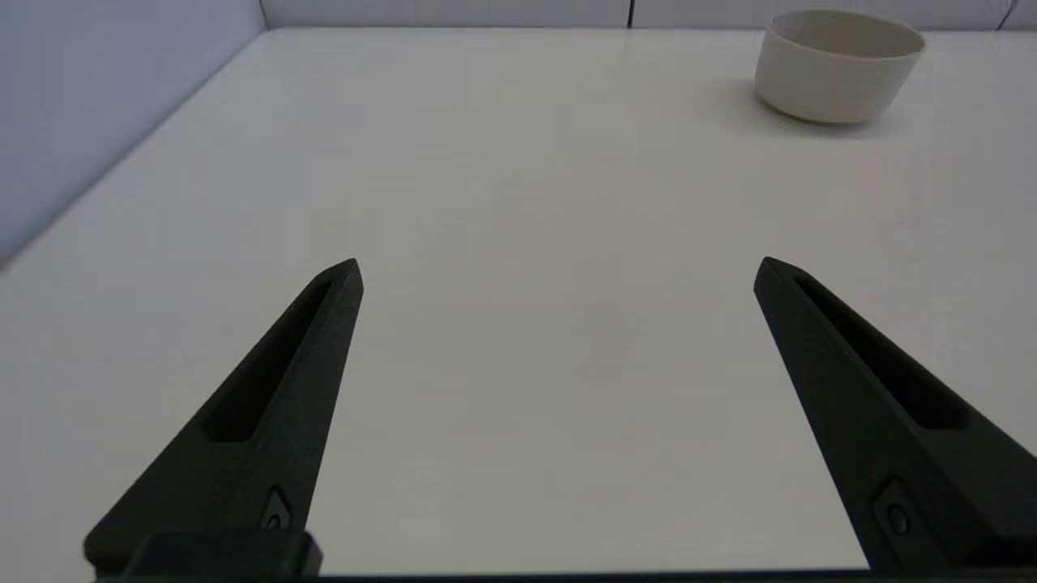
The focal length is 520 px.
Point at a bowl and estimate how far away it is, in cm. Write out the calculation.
Location: (838, 65)
Edge pixels: (761, 49), (903, 84)
Apparent size = √((903 − 761)² + (84 − 49)²) = 146 px
Actual size ≈ 10.5 cm
Depth = focal length × actual size / apparent size = 520 × 10.5 / 146 = 37.4 cm
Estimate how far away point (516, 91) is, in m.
0.456
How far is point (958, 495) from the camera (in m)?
0.065
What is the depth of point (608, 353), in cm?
24.2
